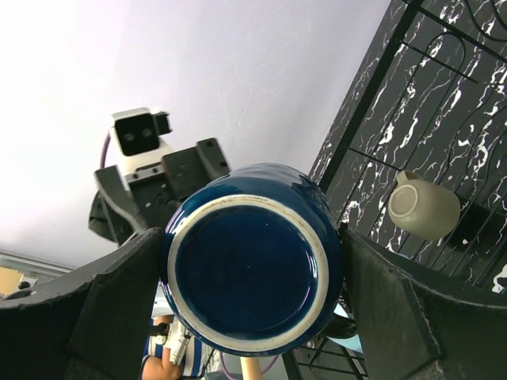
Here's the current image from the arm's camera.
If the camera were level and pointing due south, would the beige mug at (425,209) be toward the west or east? west
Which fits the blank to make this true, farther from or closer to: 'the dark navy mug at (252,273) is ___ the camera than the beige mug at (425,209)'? closer to
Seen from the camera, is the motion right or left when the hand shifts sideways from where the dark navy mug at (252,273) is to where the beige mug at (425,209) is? right
